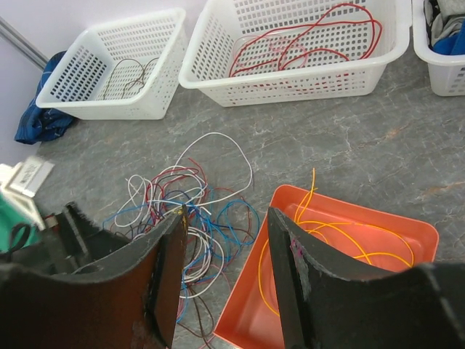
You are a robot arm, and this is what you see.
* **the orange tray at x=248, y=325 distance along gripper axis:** 8mm
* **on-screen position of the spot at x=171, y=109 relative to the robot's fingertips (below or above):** above
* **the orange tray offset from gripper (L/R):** 24mm right
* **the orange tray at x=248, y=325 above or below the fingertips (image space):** below
